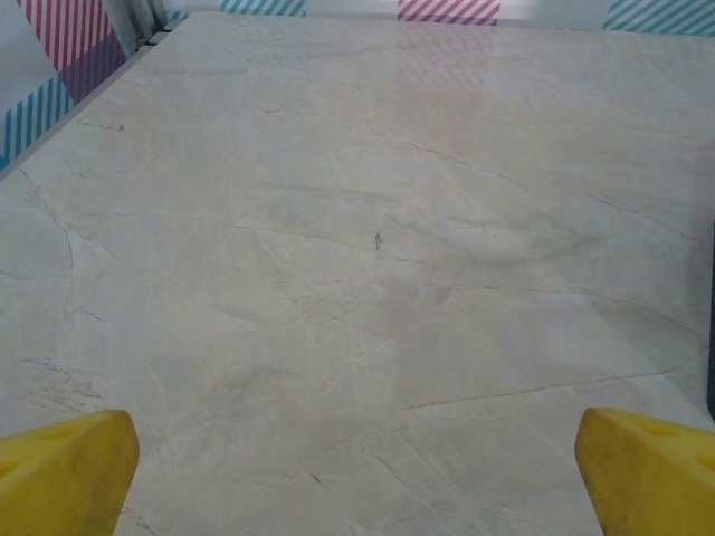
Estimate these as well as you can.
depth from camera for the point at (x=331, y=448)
Somewhere near 15.0 centimetres.

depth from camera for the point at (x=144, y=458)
Somewhere near 15.0 centimetres.

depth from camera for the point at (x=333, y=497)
Somewhere near 14.0 centimetres.

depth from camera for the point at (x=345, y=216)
Somewhere near 22.3 centimetres.

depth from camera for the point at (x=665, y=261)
Somewhere near 19.5 centimetres.

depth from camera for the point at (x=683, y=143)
Somewhere near 25.0 centimetres.

